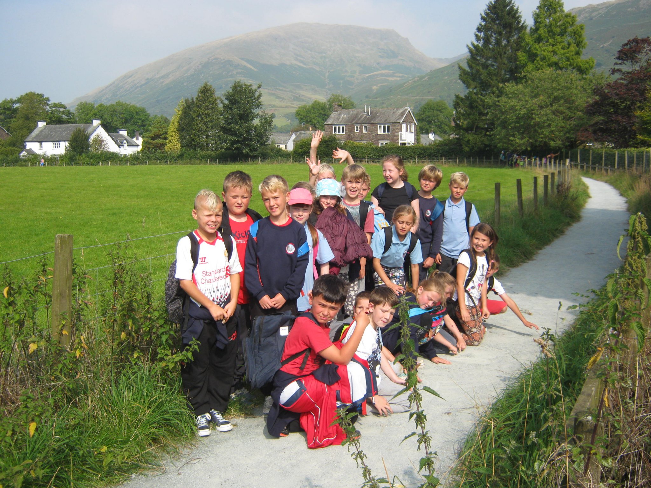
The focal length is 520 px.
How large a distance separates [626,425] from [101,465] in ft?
10.4

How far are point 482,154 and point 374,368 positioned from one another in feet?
189

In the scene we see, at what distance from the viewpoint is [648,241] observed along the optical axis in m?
3.08

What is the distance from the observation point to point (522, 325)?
6387mm

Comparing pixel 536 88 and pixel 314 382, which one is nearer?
pixel 314 382

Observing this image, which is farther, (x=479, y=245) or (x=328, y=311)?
(x=479, y=245)

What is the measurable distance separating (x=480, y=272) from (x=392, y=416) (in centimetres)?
232

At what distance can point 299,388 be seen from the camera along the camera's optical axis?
372 centimetres

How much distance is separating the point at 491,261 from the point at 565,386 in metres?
2.21

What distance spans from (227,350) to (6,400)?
1512 millimetres

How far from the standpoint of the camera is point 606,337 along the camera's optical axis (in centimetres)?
329

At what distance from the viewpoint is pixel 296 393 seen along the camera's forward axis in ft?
12.2

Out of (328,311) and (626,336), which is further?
(328,311)

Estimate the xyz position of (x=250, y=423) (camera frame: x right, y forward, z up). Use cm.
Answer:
(-58, 408, -139)

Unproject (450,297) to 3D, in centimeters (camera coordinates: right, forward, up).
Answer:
(137, 571, -58)

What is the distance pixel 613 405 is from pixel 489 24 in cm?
6462

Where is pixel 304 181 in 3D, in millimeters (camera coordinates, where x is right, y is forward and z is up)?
(-205, 5012, 594)

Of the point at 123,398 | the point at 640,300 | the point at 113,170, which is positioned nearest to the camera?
the point at 640,300

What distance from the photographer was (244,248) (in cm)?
459

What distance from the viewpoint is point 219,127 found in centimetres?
6575

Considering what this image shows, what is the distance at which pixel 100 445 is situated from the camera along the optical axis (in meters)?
3.37

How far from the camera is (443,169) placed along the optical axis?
149 feet

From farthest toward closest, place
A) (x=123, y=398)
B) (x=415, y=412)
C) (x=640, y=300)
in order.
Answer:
1. (x=123, y=398)
2. (x=640, y=300)
3. (x=415, y=412)
